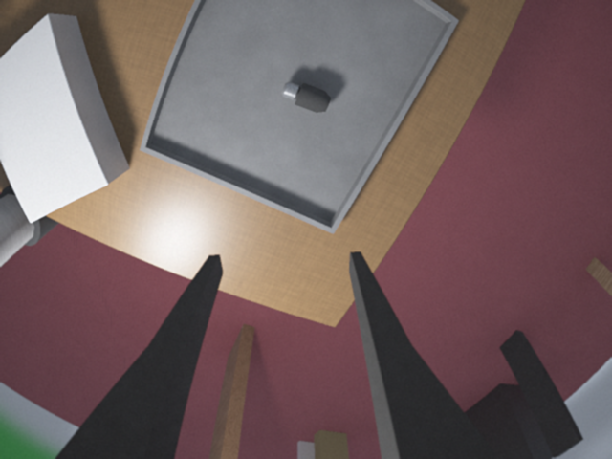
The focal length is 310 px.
Query: What depth would a depth sensor at the camera report for the box near [54, 120]?
(A) 21.9 cm
(B) 41.7 cm
Result: (A) 21.9 cm
Query: What depth would a depth sensor at the camera report for point [66, 251]?
(A) 370.7 cm
(B) 144.1 cm
(C) 231.1 cm
(D) 89.8 cm
Result: (B) 144.1 cm
Query: What depth would a depth sensor at the camera report for the tray near [262, 129]?
(A) 27.9 cm
(B) 17.0 cm
Result: (A) 27.9 cm
Query: What depth would a depth sensor at the camera report for point [486, 25]?
(A) 70.2 cm
(B) 22.7 cm
(C) 39.9 cm
(D) 123.7 cm
Result: (B) 22.7 cm
Query: What depth would a depth sensor at the camera report for the plug near [307, 97]?
(A) 35.9 cm
(B) 52.4 cm
(C) 24.6 cm
(D) 76.6 cm
Result: (C) 24.6 cm
